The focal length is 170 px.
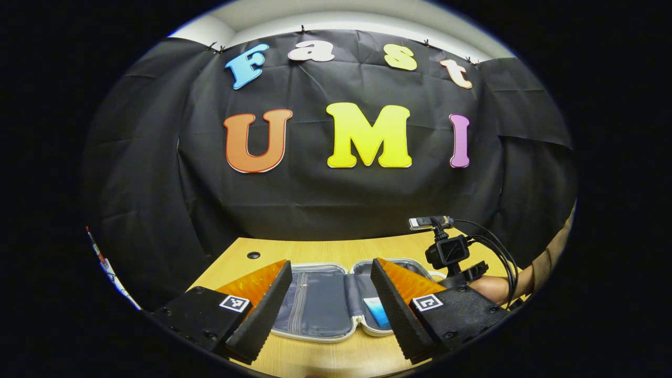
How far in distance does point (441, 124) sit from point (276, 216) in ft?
2.740

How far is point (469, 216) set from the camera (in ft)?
2.115

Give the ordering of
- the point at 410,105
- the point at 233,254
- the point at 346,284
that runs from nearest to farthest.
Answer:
the point at 346,284, the point at 233,254, the point at 410,105

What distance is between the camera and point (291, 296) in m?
0.304

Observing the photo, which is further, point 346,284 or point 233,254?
point 233,254

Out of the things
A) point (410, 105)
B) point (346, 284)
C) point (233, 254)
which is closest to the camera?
point (346, 284)

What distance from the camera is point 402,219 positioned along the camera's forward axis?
64.7 centimetres

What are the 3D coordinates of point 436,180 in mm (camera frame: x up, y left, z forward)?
(49, -429, 617)

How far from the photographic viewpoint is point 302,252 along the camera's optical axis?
552 mm

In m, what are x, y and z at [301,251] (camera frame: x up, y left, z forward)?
(-0.247, 0.122, 0.559)

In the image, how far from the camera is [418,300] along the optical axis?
6.3cm

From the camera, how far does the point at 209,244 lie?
0.607 m

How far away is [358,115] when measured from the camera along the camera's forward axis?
56.3 cm

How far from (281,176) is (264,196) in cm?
11.4

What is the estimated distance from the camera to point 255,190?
1.989 feet

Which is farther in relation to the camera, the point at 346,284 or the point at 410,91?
the point at 410,91

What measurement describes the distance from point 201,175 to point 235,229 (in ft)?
1.037

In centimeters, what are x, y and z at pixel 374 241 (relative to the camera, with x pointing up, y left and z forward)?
(-23.2, -15.6, 63.0)

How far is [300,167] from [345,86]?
0.412 meters

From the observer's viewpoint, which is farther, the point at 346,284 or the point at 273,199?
the point at 273,199

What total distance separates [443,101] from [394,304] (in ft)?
2.843

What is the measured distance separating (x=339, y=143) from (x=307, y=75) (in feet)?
1.225

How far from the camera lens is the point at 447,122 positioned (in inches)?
22.24
